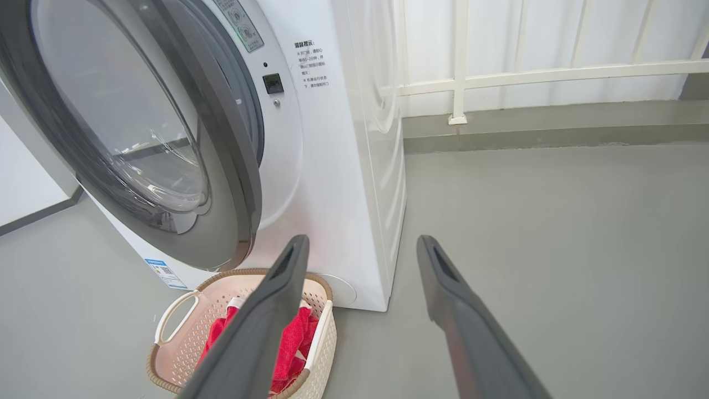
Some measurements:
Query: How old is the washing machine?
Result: Can't tell from the photo.
Query: The point at [639, 380] and the blue label located at [166, 272]: which of them is farther from the lens? Answer in a sentence.
Result: The blue label located at [166, 272] is the more distant one.
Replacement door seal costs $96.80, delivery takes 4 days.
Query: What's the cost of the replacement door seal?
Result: $96.80
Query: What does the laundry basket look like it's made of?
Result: It looks like it's made of plastic.
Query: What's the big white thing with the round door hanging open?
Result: A front-load washing machine.
